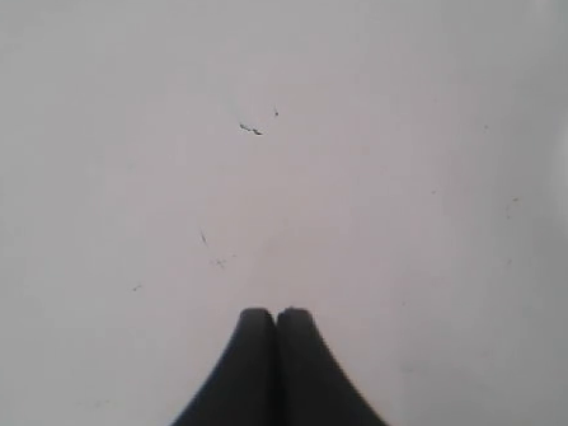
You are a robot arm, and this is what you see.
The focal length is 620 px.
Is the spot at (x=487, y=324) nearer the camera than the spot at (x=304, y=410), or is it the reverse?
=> spot at (x=304, y=410)
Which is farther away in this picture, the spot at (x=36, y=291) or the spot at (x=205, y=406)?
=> spot at (x=36, y=291)
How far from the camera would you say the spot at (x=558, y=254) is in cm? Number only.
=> 25.2
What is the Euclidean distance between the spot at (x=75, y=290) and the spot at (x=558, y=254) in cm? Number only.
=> 19.7
